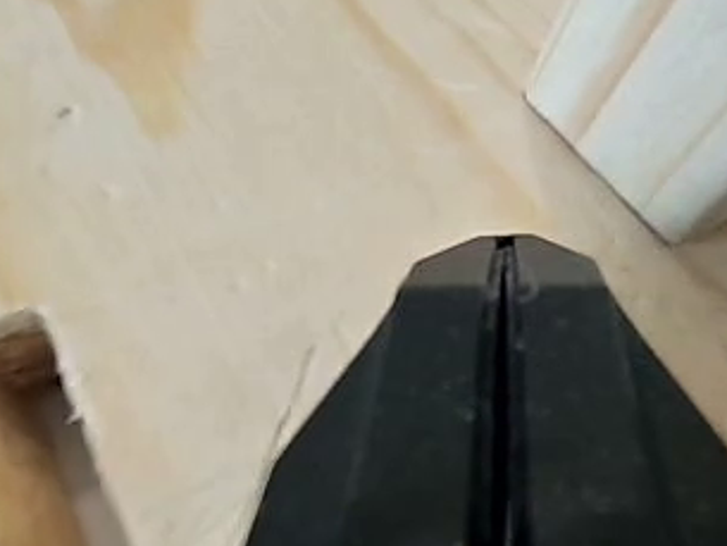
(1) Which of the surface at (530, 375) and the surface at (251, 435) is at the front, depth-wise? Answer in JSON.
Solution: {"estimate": "surface at (530, 375)"}
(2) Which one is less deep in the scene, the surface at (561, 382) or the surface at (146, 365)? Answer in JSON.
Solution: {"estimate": "surface at (561, 382)"}
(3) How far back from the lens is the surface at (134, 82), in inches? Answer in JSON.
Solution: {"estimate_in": 4.8}
